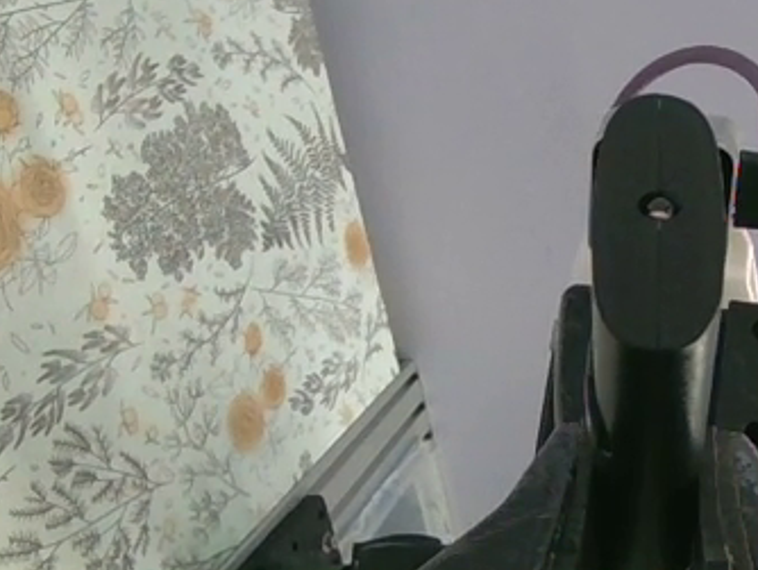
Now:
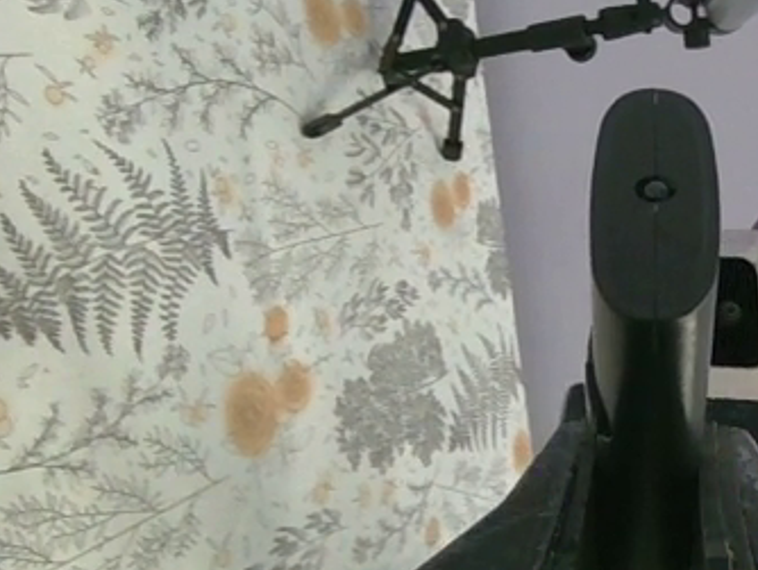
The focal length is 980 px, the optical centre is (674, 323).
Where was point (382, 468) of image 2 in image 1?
[178, 275]
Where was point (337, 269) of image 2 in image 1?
[81, 42]
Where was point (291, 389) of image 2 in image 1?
[37, 190]
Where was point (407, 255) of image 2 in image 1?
[179, 25]
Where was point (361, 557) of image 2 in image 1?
[164, 374]
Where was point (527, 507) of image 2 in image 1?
on the gripper
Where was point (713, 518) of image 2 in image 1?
on the gripper
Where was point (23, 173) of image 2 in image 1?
out of view
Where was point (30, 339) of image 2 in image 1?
out of view
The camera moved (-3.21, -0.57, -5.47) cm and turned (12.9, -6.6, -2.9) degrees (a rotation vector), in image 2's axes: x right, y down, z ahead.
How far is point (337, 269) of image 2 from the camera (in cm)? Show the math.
Match in image 1: (81, 42)
Lens distortion: too large to triangulate
Depth by eye ~ 62.1 cm
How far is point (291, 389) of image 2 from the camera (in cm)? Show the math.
Match in image 1: (37, 190)
Lens distortion: too large to triangulate
Depth by eye ~ 56.4 cm
